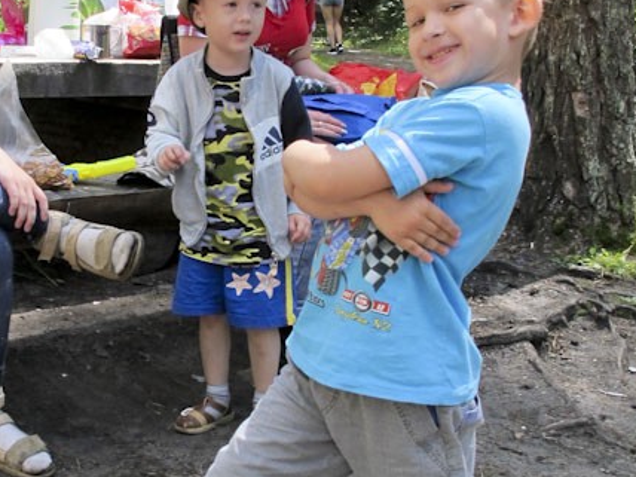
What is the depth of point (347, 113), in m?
3.60
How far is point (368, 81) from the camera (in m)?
4.29
